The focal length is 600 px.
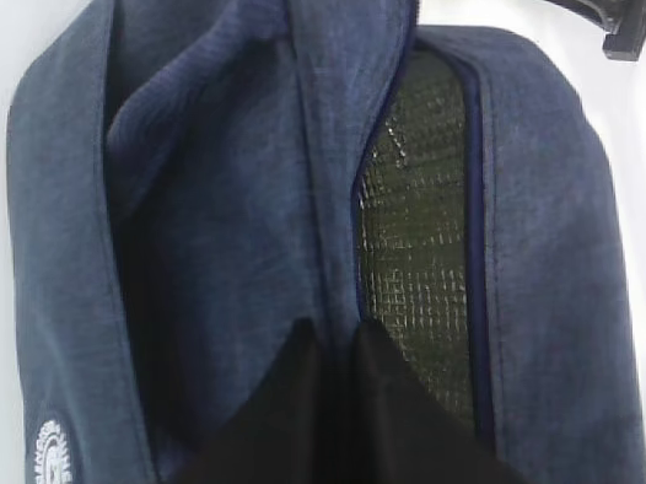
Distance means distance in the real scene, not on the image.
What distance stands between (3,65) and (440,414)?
0.220m

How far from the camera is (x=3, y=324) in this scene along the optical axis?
9.21 inches

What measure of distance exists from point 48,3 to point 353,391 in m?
0.217

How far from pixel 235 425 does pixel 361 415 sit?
0.058 feet

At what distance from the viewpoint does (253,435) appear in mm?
80

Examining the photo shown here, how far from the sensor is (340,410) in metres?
0.101

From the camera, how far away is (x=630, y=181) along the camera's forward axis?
0.498 m

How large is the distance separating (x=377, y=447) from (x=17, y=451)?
0.697 ft

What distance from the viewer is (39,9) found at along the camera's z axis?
0.237 meters

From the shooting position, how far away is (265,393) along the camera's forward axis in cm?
9.2

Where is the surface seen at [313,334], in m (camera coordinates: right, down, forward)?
(-0.002, 0.016, 0.109)

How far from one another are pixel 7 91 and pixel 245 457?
0.686ft

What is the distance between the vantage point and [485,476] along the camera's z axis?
0.072 meters

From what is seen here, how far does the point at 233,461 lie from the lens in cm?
7.4

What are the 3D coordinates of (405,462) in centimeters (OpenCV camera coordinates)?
(1.0, 2.6, 7.3)

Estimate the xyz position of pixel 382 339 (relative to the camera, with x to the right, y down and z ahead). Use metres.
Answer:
(0.010, 0.017, 0.107)

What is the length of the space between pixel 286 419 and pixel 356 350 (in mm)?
22

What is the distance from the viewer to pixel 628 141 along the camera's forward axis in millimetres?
495
